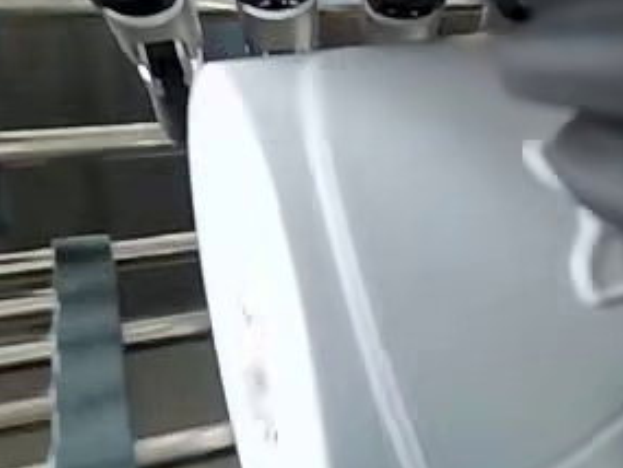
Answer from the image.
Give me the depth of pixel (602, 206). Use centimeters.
Approximately 5.9 cm
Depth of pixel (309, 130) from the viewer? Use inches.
Approximately 3.4 in
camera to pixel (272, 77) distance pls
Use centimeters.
Approximately 9.3 cm
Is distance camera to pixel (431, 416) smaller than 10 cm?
Yes
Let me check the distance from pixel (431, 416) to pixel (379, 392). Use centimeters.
Approximately 0.7 cm
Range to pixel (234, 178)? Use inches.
Approximately 3.7 in
